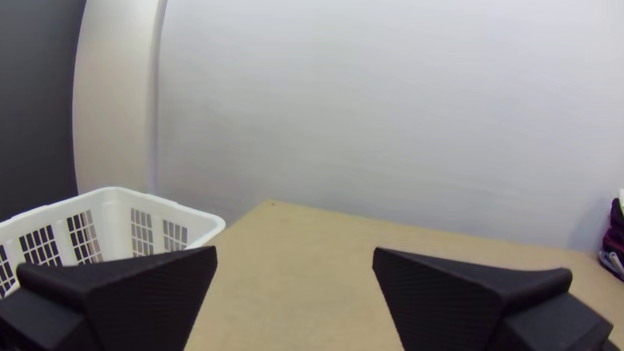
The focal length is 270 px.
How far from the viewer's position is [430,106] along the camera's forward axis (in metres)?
0.537

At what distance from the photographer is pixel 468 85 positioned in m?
0.504

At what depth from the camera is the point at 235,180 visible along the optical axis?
0.686 m

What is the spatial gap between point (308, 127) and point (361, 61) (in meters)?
0.196

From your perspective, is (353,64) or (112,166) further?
(112,166)

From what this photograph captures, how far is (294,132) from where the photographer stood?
0.622m

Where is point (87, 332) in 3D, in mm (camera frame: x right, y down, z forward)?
(-44, 31, 32)

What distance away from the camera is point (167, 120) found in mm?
691

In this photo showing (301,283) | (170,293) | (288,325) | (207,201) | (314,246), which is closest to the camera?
(170,293)

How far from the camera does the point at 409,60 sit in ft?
1.717

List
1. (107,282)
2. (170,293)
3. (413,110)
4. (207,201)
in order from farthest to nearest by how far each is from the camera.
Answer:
(207,201) > (413,110) > (170,293) > (107,282)

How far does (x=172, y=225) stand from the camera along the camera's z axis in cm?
52.2

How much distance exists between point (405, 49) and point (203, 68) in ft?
1.646

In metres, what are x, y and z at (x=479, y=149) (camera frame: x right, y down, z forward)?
(0.386, -0.062, 0.527)

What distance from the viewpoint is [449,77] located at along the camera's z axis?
1.677 feet

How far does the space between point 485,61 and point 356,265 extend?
527mm

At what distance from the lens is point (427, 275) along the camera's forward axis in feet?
0.232

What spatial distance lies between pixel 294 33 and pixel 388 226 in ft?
1.569

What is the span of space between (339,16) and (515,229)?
0.666 m

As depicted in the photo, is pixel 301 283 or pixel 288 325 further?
pixel 301 283

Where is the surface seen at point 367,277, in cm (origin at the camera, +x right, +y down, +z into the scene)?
(7.8, 14.1, 34.7)

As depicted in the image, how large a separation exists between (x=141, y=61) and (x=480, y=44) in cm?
91.7

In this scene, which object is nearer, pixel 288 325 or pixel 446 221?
pixel 288 325
